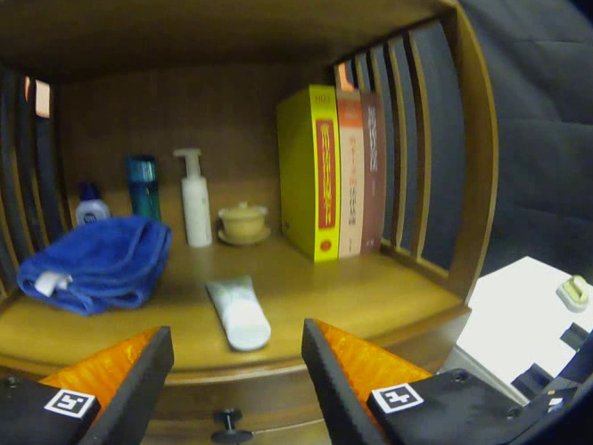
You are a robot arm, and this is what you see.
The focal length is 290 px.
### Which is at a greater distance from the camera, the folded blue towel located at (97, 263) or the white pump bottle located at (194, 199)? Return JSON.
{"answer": "white pump bottle"}

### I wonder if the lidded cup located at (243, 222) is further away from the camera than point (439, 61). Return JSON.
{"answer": false}

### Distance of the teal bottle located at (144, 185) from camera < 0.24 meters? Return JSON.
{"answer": false}

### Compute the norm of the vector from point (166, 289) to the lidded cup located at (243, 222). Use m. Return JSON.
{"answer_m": 0.183}

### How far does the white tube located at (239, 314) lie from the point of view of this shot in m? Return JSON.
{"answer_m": 0.243}

